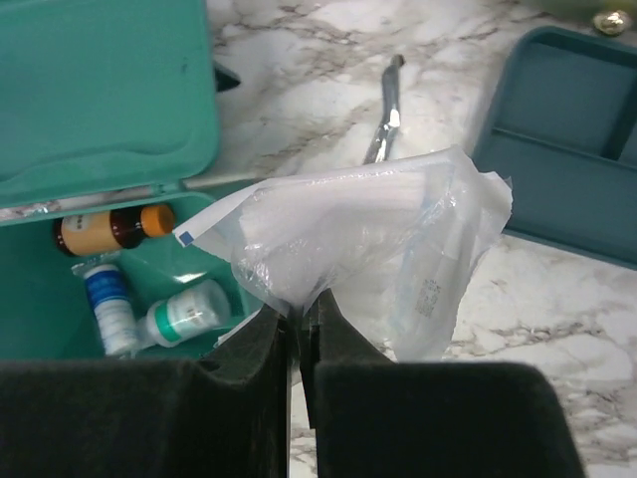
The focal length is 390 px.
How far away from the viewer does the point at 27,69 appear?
0.281 metres

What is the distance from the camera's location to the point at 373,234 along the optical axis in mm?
140

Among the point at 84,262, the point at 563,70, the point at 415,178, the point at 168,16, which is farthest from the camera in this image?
the point at 84,262

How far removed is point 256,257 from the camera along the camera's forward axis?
13.1cm

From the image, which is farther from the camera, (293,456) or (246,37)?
(246,37)

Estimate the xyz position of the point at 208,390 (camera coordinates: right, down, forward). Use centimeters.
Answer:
(-1.0, 1.4, 3.6)

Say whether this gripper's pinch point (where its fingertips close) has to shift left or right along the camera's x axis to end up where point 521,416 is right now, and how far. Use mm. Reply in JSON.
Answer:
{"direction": "right", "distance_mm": 23}

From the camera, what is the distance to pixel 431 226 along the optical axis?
0.471 feet

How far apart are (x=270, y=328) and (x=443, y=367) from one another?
6.8 cm

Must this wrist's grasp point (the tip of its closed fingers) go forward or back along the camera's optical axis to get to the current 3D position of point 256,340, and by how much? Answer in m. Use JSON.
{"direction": "back", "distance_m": 0.060}

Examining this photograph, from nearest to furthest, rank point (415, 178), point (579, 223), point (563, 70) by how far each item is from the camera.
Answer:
point (415, 178) < point (563, 70) < point (579, 223)

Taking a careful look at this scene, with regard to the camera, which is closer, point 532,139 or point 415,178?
point 415,178

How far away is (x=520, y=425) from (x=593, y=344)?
1.401 feet

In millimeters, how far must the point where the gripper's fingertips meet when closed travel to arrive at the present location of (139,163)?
176

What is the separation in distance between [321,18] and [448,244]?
26.2 centimetres

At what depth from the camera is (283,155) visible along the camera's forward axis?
1.167 ft

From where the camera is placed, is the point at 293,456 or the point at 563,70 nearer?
the point at 293,456

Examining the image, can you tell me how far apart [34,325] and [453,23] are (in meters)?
0.436

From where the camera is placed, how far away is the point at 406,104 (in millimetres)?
334

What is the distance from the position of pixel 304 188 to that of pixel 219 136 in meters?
0.138

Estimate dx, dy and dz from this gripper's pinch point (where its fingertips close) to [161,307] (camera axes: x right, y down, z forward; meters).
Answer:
(-0.140, 0.043, 0.213)

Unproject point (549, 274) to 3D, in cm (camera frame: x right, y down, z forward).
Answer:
(21.2, 3.1, 35.8)

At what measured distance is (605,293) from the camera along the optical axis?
357 mm

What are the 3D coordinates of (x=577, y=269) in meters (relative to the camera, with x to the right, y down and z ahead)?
(0.236, 0.026, 0.355)

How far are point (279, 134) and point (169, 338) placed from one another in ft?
0.692

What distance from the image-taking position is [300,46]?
0.332m

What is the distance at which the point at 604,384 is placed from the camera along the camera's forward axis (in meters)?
0.379
